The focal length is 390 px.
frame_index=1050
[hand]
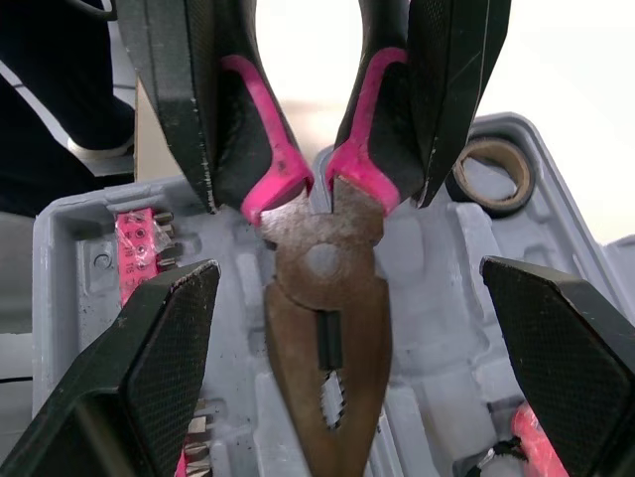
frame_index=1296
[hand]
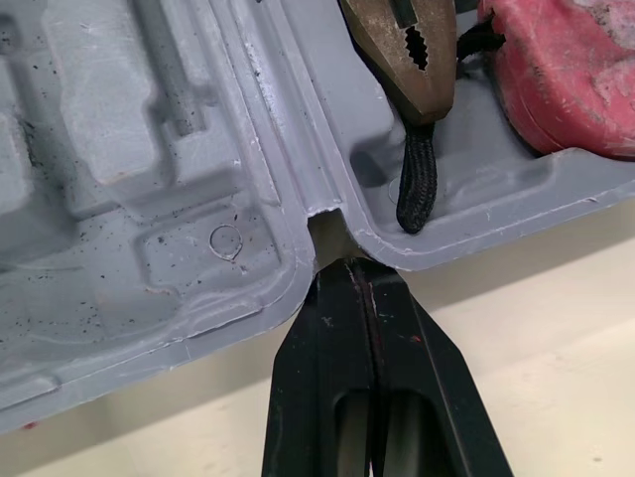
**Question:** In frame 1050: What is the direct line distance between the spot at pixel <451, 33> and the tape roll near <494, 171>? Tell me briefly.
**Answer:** The distance is about 0.147m.

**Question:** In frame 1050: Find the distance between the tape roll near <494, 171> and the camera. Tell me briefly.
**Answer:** It's 0.203m away.

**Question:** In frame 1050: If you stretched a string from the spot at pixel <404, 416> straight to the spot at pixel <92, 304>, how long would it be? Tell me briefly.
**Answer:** roughly 0.146m

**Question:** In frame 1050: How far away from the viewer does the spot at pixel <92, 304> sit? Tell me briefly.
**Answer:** Its depth is about 0.177m.

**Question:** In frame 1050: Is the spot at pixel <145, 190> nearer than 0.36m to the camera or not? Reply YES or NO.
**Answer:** YES

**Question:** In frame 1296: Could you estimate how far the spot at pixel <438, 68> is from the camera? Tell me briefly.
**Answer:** The camera is 0.091m from the spot at pixel <438, 68>.

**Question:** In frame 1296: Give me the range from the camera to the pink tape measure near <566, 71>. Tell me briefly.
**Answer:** It's about 0.089m away.

